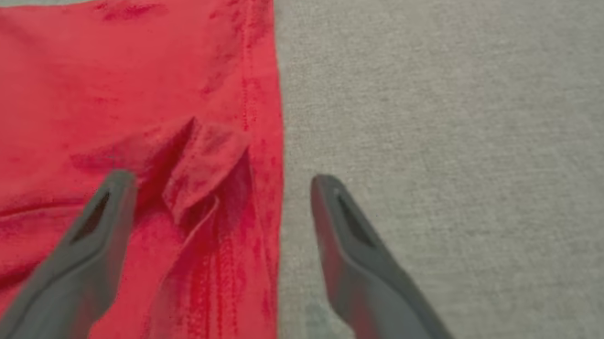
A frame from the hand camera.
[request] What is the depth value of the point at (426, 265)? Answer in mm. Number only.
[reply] 156
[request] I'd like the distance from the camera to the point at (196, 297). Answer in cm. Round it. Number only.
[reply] 14
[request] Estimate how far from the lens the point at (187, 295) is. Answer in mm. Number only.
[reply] 143
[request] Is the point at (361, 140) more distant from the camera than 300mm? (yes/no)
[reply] No.
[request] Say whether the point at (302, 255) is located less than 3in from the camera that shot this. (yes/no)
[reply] No.
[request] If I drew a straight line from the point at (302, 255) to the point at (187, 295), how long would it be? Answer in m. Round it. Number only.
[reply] 0.04
